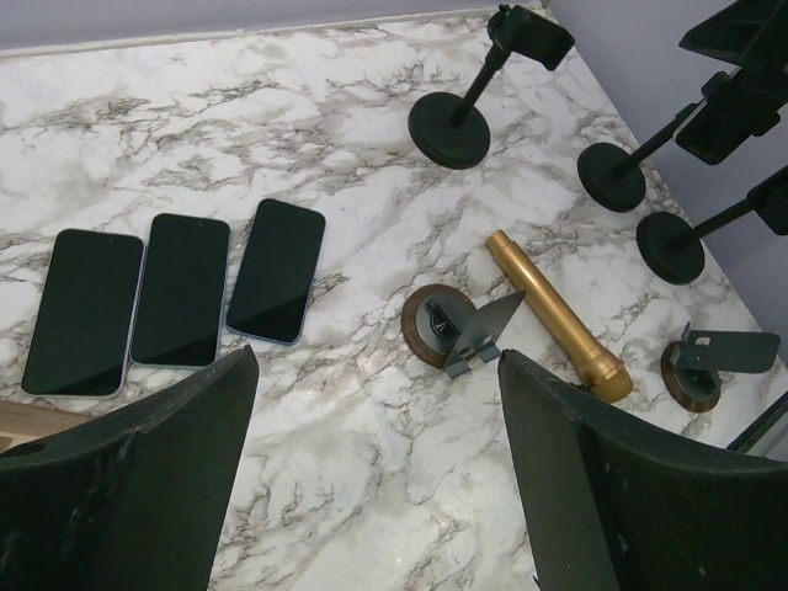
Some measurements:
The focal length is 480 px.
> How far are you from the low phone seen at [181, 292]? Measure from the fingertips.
roughly 0.342 metres
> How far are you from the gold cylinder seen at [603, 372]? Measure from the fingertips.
roughly 0.446 metres
